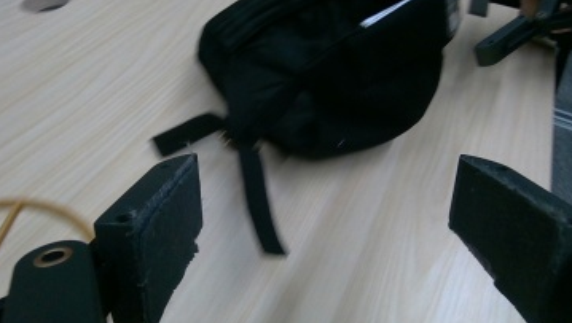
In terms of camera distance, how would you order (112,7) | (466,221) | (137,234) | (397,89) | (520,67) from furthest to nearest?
(112,7) > (520,67) > (397,89) > (466,221) > (137,234)

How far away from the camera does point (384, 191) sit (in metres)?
0.24

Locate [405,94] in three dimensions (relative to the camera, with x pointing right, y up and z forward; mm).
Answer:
(76, 42, 216)

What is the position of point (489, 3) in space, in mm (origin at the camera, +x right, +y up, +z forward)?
(243, 188, 396)

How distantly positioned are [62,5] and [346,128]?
35.8 cm

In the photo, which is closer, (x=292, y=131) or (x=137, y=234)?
(x=137, y=234)

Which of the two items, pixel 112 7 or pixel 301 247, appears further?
pixel 112 7

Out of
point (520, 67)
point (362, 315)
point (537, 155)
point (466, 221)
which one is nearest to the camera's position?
point (466, 221)

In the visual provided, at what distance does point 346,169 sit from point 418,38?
10.1 centimetres

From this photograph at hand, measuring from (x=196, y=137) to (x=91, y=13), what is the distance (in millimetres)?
224

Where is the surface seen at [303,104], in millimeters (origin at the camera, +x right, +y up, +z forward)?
(11, 36, 218)

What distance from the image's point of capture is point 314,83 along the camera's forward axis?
203mm

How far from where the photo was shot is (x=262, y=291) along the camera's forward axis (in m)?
0.20

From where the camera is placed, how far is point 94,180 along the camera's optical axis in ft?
0.80

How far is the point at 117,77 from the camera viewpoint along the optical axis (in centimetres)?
30.8

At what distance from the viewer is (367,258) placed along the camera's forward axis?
0.691 ft

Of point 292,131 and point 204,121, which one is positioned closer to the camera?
point 292,131

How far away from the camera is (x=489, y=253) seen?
0.08 meters

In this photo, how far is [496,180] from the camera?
79 mm

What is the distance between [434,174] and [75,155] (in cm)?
26.2

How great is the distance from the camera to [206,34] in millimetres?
304

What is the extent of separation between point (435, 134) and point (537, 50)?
0.18m

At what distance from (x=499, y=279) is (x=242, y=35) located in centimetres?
28.1
